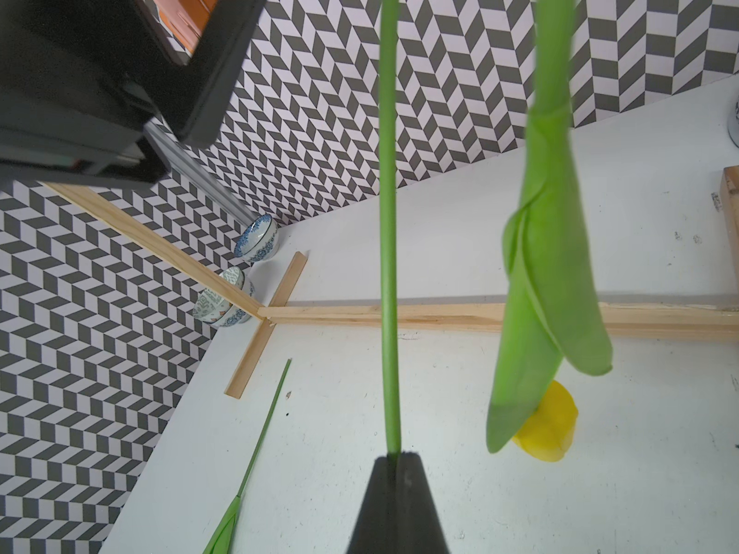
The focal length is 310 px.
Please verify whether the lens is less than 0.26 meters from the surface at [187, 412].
No.
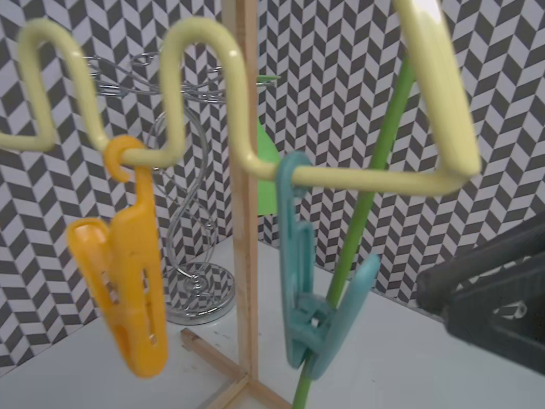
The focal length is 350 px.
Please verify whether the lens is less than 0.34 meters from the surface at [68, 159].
No.
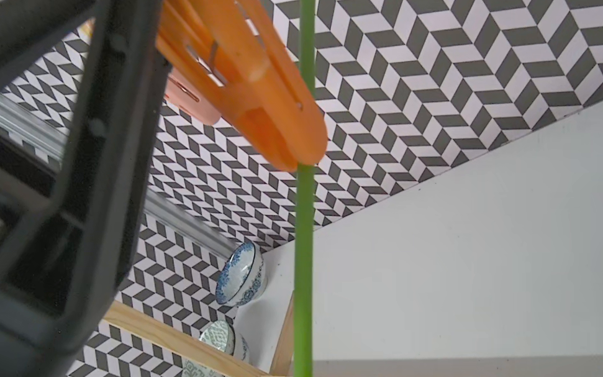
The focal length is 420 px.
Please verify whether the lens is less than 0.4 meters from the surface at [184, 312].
No.
